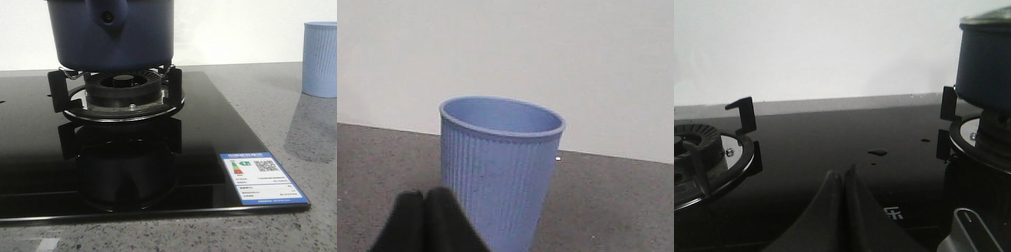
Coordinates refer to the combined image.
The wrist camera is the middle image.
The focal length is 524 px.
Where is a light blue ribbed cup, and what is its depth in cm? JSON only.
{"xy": [500, 177], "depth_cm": 31.3}
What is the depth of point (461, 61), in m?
0.594
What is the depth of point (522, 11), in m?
0.577
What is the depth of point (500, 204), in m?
0.320
